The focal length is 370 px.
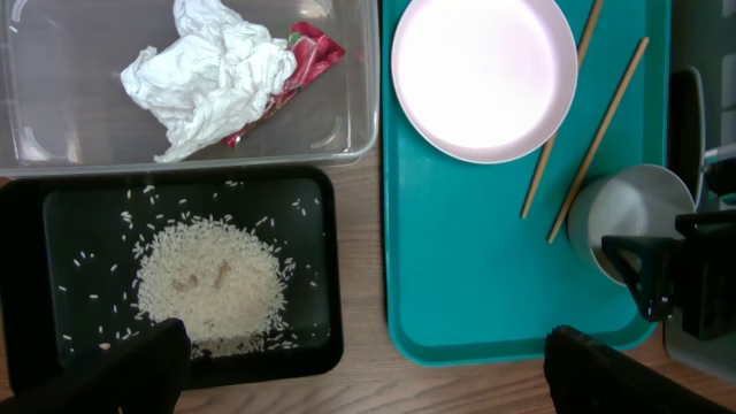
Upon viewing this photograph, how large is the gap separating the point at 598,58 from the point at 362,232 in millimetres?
308

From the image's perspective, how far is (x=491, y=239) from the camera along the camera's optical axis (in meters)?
0.39

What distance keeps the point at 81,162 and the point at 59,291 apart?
11.9 centimetres

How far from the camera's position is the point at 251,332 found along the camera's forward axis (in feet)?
1.18

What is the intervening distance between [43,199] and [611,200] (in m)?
0.55

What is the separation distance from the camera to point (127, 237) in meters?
0.34

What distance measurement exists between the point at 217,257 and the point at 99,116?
0.536 ft

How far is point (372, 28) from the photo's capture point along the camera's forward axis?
0.866 ft

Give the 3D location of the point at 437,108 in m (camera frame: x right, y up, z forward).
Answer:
(0.067, 0.098, 0.367)

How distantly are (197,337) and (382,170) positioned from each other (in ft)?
0.78

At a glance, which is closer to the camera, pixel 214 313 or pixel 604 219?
pixel 214 313

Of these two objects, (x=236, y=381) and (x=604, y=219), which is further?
(x=604, y=219)

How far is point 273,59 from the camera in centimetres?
29.6

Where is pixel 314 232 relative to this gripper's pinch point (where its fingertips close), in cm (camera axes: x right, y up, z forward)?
(-5.2, 1.0, 26.7)

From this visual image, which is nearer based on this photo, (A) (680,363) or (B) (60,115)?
(B) (60,115)

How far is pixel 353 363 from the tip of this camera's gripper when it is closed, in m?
0.31

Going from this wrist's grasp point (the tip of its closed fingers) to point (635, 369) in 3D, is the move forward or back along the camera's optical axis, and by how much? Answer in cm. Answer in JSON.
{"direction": "back", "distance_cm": 2.7}

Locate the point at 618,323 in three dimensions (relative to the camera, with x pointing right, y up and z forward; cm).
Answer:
(27.6, -12.8, 41.0)

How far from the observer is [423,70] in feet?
1.19

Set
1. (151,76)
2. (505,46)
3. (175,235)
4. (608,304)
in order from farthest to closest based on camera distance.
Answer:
(608,304), (505,46), (175,235), (151,76)

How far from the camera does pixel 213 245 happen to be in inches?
13.76

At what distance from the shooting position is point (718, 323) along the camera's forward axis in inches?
9.94

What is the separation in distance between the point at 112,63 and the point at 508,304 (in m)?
0.45

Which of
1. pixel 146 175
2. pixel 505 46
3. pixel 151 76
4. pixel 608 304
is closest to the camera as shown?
pixel 151 76

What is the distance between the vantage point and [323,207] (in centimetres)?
36.1

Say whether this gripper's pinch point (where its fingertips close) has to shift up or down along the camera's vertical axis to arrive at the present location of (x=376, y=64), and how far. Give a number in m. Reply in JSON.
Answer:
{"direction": "up", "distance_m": 0.135}

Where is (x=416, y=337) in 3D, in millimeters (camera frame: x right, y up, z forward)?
(49, -132, 382)
